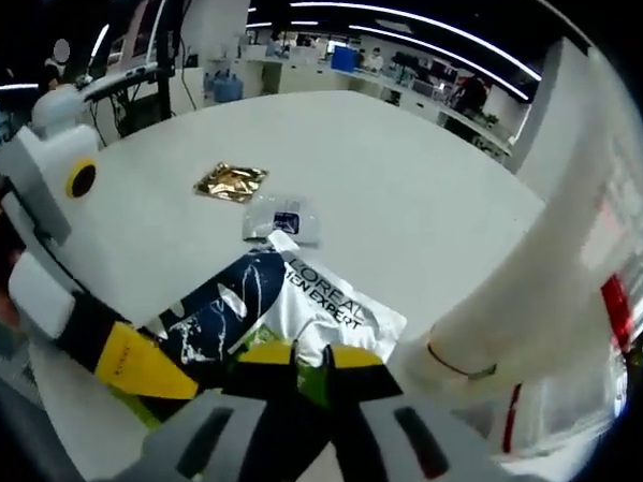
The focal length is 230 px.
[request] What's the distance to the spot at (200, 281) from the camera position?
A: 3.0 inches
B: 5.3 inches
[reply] B
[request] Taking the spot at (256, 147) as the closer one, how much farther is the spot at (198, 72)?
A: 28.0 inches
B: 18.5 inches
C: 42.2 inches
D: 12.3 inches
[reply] C
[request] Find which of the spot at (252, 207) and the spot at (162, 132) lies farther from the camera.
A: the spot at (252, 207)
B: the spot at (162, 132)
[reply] B
